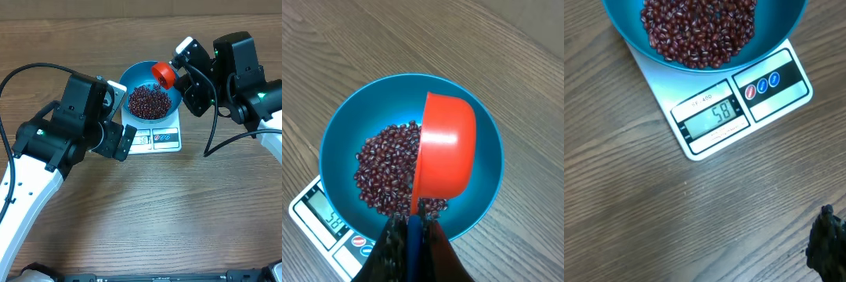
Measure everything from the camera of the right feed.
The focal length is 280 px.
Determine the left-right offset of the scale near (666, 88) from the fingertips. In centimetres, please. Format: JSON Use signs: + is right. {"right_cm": -1.8}
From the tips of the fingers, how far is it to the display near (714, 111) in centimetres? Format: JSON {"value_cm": 20.5}
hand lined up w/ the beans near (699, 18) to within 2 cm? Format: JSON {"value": false}
